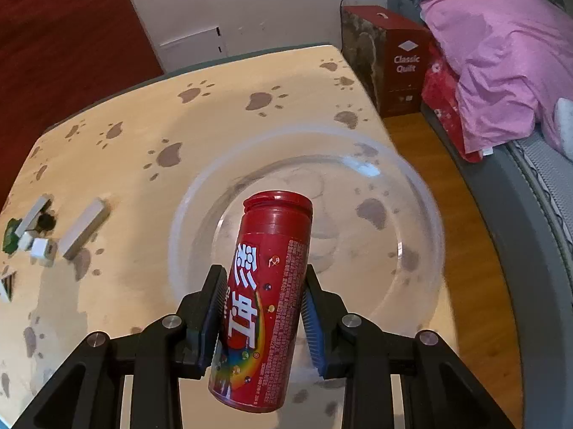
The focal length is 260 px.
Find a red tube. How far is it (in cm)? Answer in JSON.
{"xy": [254, 352], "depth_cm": 8.4}
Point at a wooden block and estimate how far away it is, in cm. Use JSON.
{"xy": [96, 213], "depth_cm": 27.4}
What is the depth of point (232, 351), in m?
0.085
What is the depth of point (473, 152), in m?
0.803
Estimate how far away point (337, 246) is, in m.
0.217
